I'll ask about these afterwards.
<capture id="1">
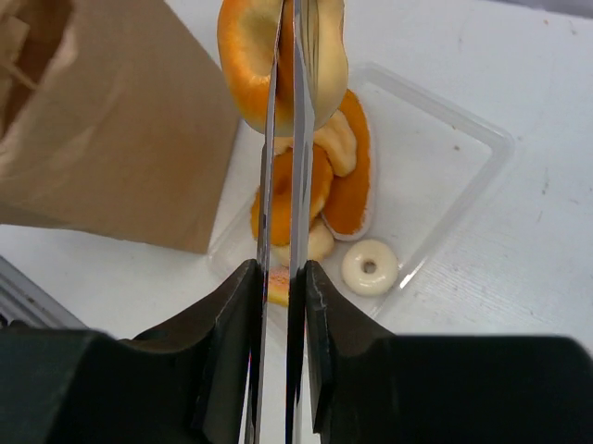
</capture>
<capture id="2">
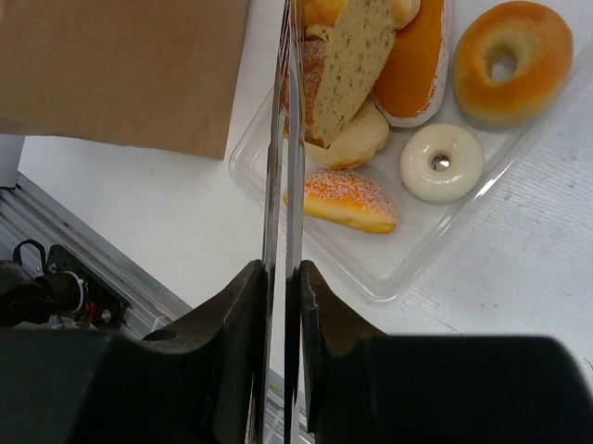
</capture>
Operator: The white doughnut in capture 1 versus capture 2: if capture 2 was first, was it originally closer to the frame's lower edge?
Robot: no
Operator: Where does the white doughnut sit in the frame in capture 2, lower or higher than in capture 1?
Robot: higher
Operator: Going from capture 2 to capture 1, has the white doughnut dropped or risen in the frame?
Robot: dropped
